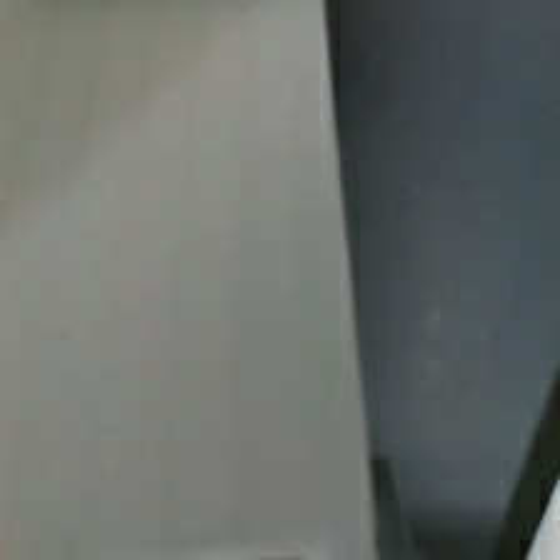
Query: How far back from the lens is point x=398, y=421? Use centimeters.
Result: 16.7
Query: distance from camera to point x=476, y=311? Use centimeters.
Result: 15.1
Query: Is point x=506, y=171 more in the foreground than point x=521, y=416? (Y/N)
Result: Y
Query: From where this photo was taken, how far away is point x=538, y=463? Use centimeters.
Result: 18.2
